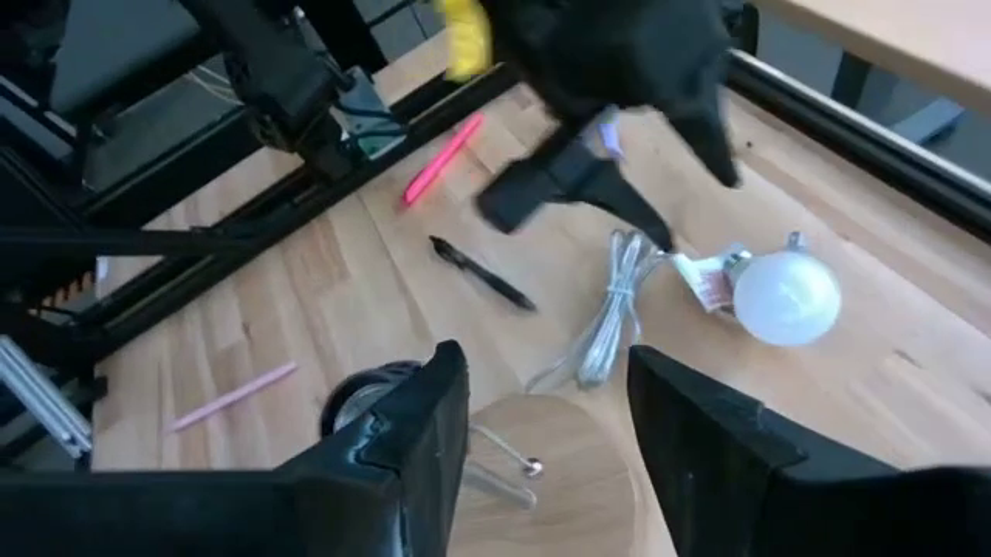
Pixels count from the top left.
Query: Should the end effector go left or right so it's aligned with the lightbulb at (788,299)?
Result: Right
Query: What's the distance to the lightbulb at (788,299) from the camera position?
Result: Around 30.7 centimetres
